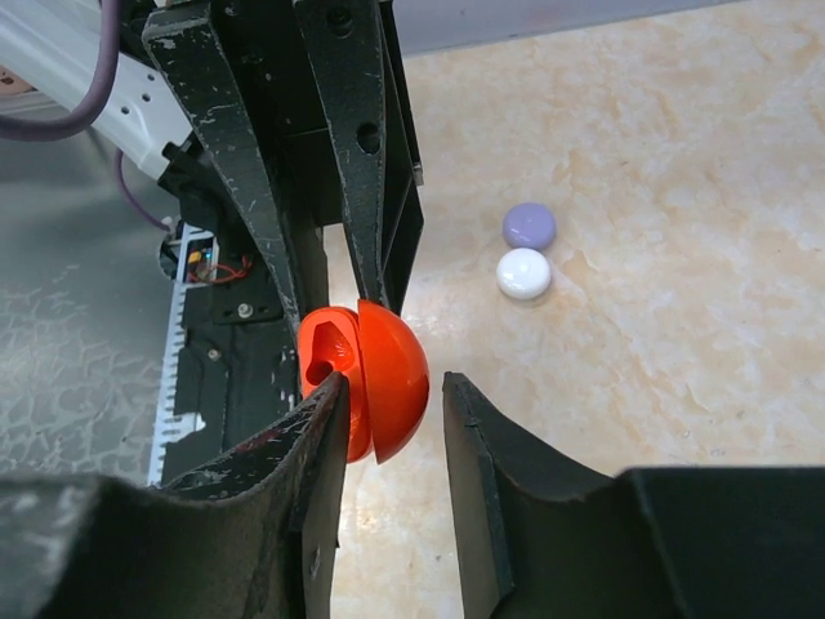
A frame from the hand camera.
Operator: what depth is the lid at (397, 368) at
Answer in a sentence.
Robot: From the lens, the lid at (397, 368) is about 14.2 cm away.
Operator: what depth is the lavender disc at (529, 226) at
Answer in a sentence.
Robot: From the lens, the lavender disc at (529, 226) is about 47.1 cm away.
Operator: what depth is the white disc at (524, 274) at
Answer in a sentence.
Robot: From the lens, the white disc at (524, 274) is about 44.9 cm away.
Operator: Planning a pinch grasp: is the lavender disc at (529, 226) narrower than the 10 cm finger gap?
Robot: yes
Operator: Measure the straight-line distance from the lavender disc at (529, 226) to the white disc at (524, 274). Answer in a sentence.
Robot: The segment joining the lavender disc at (529, 226) and the white disc at (524, 274) has a length of 5.2 cm.
